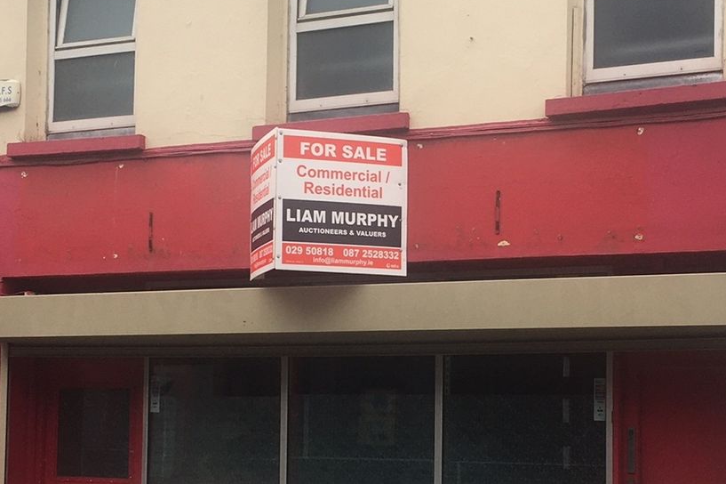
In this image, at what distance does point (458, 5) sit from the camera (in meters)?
9.02

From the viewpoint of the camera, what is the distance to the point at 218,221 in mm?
9495

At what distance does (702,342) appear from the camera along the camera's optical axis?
26.5ft

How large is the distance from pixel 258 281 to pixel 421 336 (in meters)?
1.48

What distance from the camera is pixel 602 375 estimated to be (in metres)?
8.56

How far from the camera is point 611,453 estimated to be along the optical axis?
8400mm

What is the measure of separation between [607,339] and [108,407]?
431 centimetres

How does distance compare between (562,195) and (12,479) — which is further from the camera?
(12,479)

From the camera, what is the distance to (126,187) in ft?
32.4

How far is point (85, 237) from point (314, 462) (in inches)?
103

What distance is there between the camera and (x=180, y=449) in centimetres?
988

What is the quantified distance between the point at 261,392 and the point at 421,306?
73.0 inches

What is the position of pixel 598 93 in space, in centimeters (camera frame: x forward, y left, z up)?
(865, -165, 103)

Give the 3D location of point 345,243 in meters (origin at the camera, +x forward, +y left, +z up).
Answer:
(8.33, 0.12, -0.01)

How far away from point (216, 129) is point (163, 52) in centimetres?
85

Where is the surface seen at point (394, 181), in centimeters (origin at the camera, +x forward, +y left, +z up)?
(853, -22, 41)

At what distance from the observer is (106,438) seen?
33.4ft

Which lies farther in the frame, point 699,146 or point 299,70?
point 299,70

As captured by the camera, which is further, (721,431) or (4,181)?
(4,181)

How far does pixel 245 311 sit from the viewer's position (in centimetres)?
896

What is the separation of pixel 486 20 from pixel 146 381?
13.0ft
